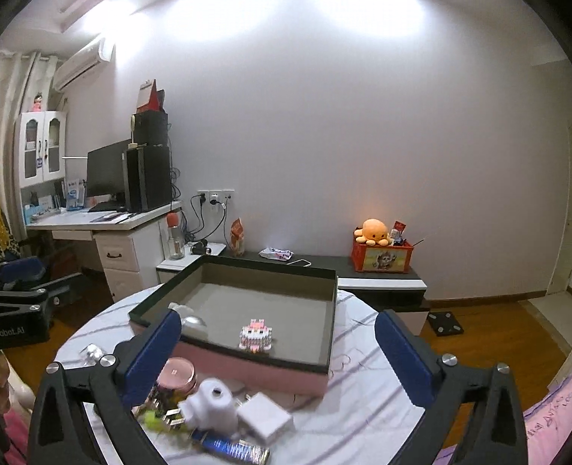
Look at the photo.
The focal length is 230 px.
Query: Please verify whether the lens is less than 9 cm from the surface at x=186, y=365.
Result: No.
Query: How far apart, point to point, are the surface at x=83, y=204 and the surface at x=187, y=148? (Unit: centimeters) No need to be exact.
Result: 113 cm.
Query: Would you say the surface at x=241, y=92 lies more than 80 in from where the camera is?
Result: No.
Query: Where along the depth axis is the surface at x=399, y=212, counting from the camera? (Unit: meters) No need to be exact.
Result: 1.29 m.
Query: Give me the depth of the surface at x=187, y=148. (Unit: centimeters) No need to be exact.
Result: 128 cm.
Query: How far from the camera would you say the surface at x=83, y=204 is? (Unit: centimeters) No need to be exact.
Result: 140 cm.
